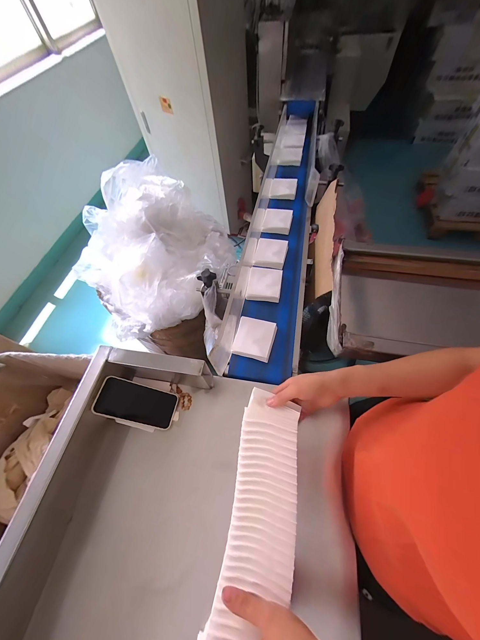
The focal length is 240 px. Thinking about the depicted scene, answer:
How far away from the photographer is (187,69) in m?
1.175

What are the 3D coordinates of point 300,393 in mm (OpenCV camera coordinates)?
(107, 129, 419)

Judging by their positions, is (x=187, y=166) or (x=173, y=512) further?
(x=187, y=166)

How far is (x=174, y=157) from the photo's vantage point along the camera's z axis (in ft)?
5.761

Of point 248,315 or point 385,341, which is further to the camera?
point 248,315

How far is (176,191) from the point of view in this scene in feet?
2.830

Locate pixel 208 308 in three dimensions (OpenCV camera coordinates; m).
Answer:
(-0.083, -0.030, 0.645)

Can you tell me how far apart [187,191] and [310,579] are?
1.092 metres

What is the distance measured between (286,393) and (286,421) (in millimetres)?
47

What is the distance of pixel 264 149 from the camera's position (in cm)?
105.9

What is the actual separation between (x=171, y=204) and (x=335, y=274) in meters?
0.623

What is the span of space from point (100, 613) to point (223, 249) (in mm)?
985

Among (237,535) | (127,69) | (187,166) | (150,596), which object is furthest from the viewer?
(187,166)

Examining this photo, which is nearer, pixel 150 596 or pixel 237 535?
pixel 237 535

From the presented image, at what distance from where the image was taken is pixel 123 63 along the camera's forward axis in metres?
1.351

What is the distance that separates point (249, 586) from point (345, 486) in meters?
0.206

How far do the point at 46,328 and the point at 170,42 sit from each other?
73.41 inches

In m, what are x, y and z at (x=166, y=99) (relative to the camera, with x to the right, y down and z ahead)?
(-0.416, -1.247, 1.361)

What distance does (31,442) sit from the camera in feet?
2.449

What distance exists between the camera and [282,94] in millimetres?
1158

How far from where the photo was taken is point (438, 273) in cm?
60.2

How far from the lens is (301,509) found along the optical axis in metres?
0.532

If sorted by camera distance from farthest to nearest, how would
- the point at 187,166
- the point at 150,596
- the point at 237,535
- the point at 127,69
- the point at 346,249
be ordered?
1. the point at 187,166
2. the point at 127,69
3. the point at 346,249
4. the point at 150,596
5. the point at 237,535
